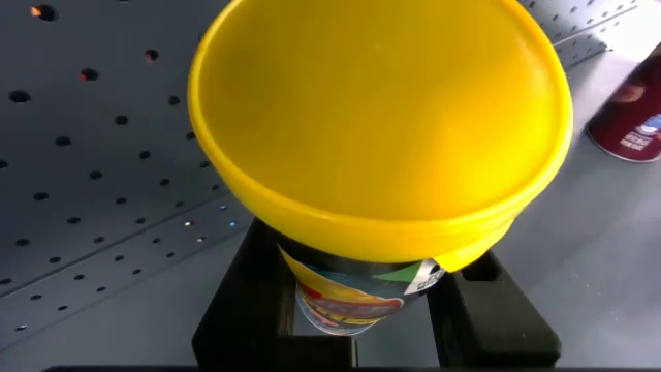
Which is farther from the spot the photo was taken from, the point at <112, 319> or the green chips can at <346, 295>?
The point at <112, 319> is more distant.
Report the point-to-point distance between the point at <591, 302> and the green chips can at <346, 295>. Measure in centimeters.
Estimated: 24.4 cm.
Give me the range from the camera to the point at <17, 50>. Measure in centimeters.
The point at <17, 50> sits about 13.6 cm away.
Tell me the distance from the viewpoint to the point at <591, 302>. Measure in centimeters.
Maybe 23.5 cm.
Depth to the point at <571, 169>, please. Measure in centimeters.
Looks like 30.8 cm.
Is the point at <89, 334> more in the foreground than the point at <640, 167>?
yes
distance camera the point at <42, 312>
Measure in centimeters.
Depth: 22.3 cm.
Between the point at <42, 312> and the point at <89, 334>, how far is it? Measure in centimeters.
Somewhere around 3.3 cm.
